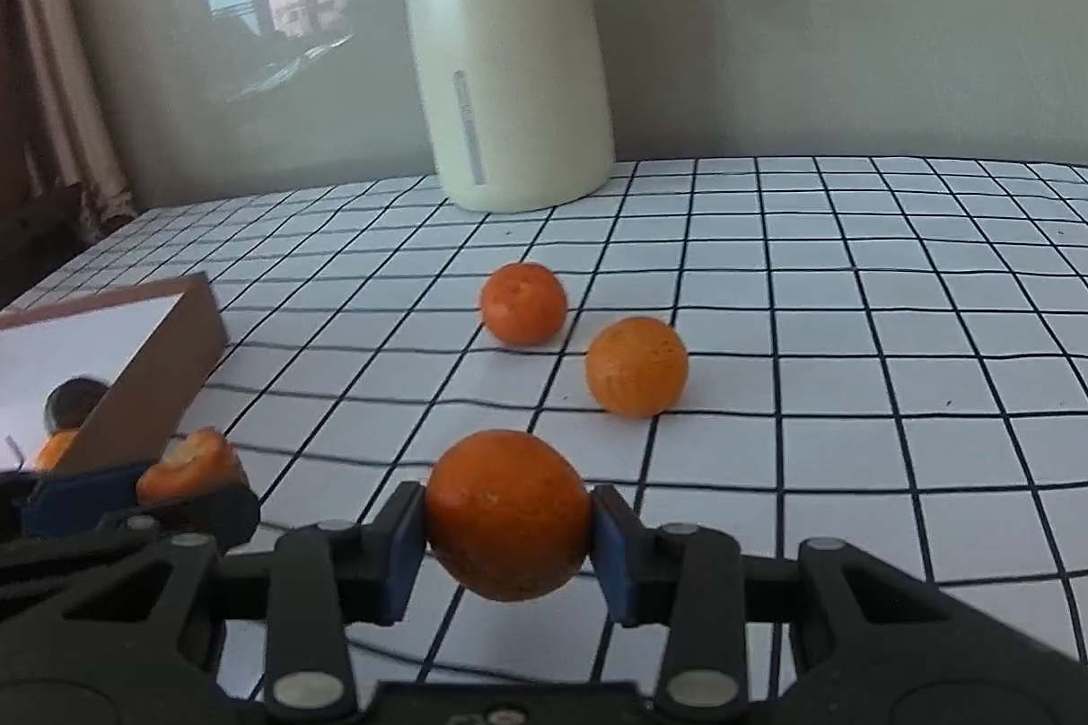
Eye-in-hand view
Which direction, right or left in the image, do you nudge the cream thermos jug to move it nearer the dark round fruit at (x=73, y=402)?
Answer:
Left.
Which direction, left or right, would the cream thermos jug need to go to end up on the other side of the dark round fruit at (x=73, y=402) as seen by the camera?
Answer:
Left.
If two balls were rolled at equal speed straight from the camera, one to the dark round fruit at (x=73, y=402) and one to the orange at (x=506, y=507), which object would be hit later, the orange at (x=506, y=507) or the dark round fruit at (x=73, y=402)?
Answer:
The dark round fruit.
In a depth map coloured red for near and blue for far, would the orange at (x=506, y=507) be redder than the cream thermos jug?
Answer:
Yes.
